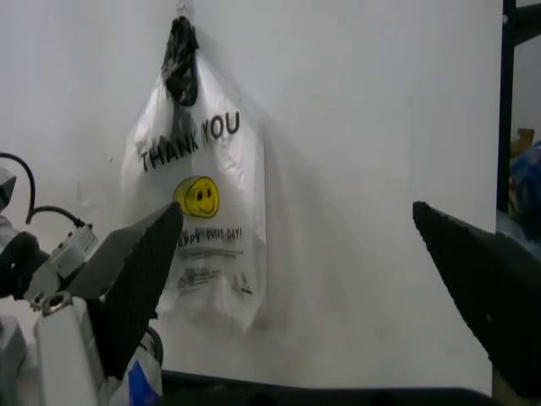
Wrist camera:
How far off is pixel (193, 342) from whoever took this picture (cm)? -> 63.3 centimeters
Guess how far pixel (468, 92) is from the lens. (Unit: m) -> 0.411 meters
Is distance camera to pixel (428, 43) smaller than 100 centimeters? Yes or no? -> Yes
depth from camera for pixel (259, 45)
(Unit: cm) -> 48.7 centimeters
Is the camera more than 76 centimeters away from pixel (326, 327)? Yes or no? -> No
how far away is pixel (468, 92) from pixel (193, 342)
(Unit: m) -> 0.641 meters
